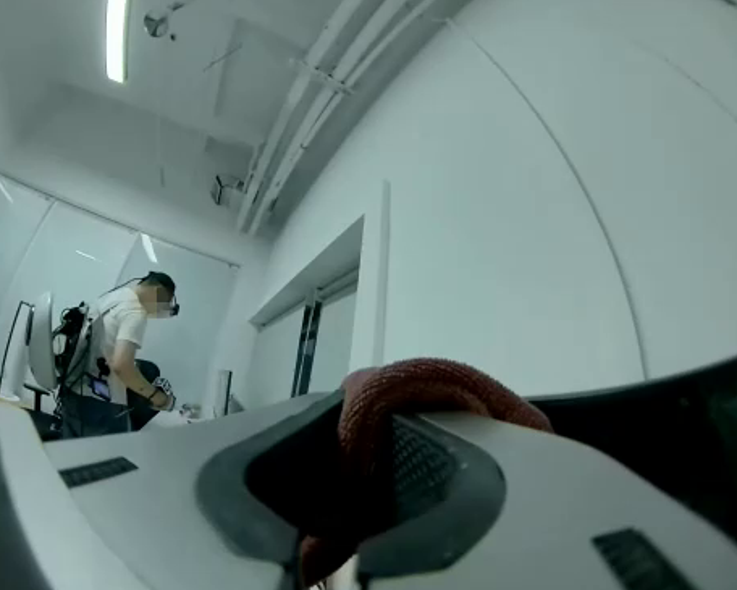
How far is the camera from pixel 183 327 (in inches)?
82.52

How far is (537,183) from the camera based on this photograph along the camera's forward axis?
13.45 inches

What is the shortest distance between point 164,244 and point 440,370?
10.018 feet

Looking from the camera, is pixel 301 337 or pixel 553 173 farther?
pixel 301 337

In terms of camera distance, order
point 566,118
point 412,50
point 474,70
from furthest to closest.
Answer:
point 412,50, point 474,70, point 566,118

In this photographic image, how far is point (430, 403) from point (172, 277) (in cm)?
289.9

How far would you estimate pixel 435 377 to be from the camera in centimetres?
9.3

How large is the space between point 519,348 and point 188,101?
331.3 centimetres

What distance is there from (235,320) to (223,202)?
1.40 meters

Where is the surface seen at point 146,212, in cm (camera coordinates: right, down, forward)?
(-245.2, -86.1, 203.0)

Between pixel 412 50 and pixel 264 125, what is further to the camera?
pixel 264 125

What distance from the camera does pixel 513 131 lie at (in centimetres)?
39.7

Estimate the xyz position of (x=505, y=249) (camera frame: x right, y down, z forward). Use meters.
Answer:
(0.228, -0.072, 0.374)

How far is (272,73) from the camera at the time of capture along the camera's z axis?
1.55m

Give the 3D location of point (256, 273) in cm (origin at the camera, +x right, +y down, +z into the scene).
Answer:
(-126.2, -22.3, 259.1)

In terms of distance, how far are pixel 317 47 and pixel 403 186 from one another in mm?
1134

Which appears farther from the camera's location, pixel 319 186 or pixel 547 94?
pixel 319 186

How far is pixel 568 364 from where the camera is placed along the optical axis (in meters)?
0.26

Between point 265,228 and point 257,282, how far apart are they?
68.3 centimetres

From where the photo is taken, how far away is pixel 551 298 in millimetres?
294

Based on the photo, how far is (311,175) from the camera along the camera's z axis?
218.6 cm

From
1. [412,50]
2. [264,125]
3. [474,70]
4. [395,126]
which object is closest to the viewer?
[474,70]

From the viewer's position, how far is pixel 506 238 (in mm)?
375
